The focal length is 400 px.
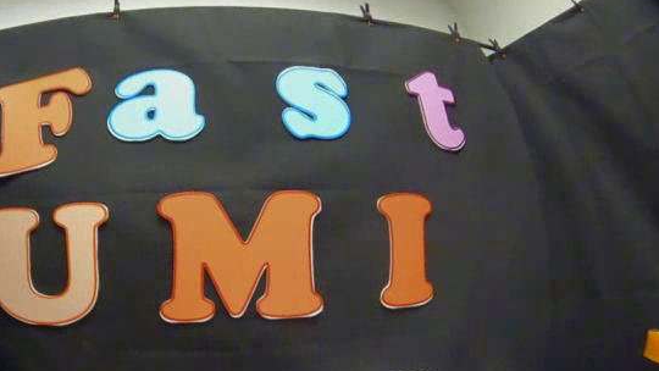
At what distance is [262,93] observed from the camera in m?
0.966

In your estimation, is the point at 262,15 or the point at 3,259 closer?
the point at 3,259

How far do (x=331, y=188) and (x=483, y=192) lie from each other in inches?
19.67

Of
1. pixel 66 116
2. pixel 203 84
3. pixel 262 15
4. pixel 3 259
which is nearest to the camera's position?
pixel 3 259

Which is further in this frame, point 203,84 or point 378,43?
point 378,43

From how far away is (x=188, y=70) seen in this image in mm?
940

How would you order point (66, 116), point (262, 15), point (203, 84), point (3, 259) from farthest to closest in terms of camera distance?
1. point (262, 15)
2. point (203, 84)
3. point (66, 116)
4. point (3, 259)

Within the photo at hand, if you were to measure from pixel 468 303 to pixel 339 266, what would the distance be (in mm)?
413

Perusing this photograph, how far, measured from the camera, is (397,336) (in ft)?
2.914

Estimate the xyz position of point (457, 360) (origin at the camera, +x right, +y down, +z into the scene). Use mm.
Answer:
(397, 487, 947)

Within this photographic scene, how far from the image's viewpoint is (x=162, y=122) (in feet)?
2.810

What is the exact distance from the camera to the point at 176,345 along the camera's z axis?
707 mm

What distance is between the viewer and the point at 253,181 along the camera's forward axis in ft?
2.842

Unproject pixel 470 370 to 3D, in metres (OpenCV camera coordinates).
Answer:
(0.458, 0.528, 0.961)

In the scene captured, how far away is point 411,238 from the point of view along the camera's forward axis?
96.4 centimetres

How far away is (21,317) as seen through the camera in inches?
23.34

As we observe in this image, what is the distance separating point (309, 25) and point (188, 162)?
0.629 meters

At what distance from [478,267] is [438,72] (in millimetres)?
649

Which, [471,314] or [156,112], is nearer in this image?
[156,112]

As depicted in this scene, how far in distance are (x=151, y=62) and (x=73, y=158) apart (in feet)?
1.214

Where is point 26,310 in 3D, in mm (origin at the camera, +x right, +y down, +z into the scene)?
(-632, 297, 602)

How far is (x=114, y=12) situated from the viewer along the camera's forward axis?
95.7cm

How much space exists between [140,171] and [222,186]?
18.8 centimetres
